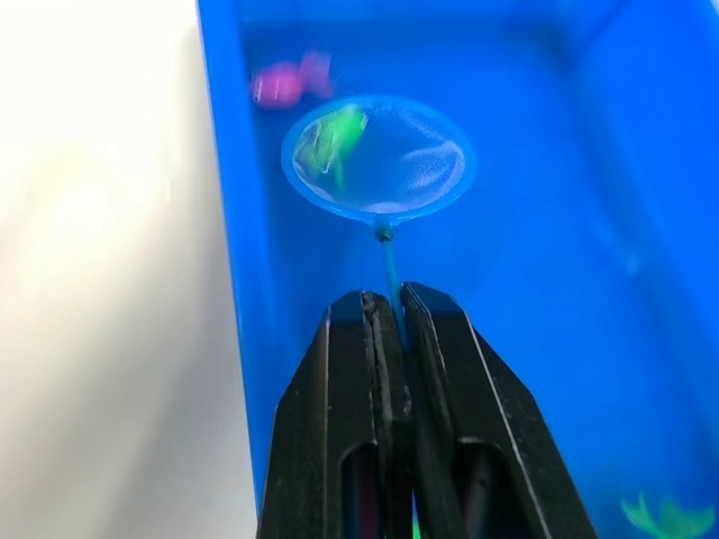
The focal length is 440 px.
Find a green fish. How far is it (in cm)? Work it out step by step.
Position in the image: (338, 131)
Opposite edges: (313, 133), (353, 148)
Apparent size = √((353 − 313)² + (148 − 133)²) = 43 px
True size ≈ 1.6 cm
Distance = focal length × true size / apparent size = 440 × 1.6 / 43 = 16.4 cm
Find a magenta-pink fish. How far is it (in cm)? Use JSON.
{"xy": [278, 87], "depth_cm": 19.2}
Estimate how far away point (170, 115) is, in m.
0.208
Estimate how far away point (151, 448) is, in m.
0.166
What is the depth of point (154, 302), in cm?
18.4
